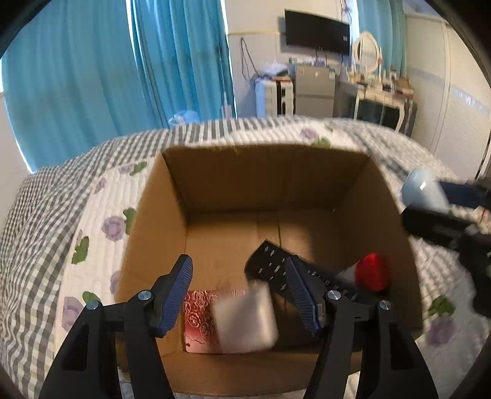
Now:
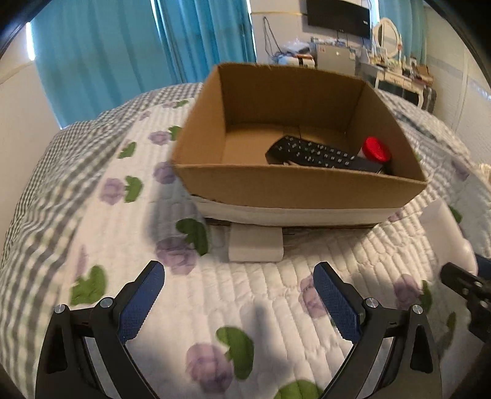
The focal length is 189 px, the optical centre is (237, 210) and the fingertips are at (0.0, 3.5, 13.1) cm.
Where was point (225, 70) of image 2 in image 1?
[175, 157]
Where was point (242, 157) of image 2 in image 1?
[207, 272]
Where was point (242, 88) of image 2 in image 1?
[200, 177]
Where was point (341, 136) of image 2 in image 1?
[329, 216]
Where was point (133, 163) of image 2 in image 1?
[89, 270]
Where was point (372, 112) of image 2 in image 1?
[373, 198]
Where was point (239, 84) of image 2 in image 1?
[197, 171]
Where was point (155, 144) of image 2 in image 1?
[109, 240]
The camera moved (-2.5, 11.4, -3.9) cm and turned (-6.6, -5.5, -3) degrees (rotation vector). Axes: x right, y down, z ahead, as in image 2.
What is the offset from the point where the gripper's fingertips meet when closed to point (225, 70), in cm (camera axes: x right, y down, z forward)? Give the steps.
Same point in image 1: (175, 157)
Lens distortion: too large to triangulate
Depth by eye ≈ 20.0 cm
Right of the camera ≈ -1.7 cm
Down from the camera ≈ -18.5 cm
From the fingertips = (right, down, depth) - fingertips = (-1.7, -18.5, 20.0) - (0.0, 3.5, 13.1) = (-1.7, -22.0, 6.9) cm
Between the fingers? no
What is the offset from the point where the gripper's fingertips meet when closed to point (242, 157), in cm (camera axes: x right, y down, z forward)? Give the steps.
Same point in image 1: (207, 272)
Lens distortion: small
Corrected for the turn = (207, 272) rotated by (6.6, 5.5, 3) degrees = (223, 247)
Parallax in y = 247 - 157 = 90 px
Pixels from centre = 247 - 210 = 37 px
Depth = (focal length * move down - pixels from centre * move ahead) / parallax = (189 * 11.4 - 37 * (-3.9)) / 90 = (2154.6 - (-144.3)) / 90 = 2298.9 / 90 = 25.5 cm
Right of the camera = (x - centre x) * depth / focal length = (242 - 237) * 25.5 / 189 = 0.7 cm
Down from the camera = (y - centre y) * depth / focal length = (157 - 210) * 25.5 / 189 = -7.2 cm
From the fingertips = (right, down, depth) - fingertips = (0.7, -7.2, 25.5) - (0.0, 3.5, 13.1) = (0.7, -10.7, 12.4) cm
Between the fingers? no
